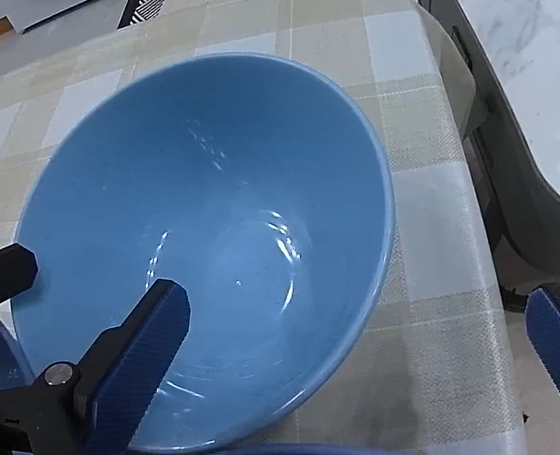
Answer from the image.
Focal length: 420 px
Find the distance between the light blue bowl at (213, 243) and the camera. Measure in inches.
9.5 inches
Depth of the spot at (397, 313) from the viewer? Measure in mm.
215 millimetres
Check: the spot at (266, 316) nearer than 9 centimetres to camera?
no
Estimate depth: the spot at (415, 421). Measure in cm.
18.8 centimetres
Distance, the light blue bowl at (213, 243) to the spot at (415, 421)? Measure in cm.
14.5 centimetres
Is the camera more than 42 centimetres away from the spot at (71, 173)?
no
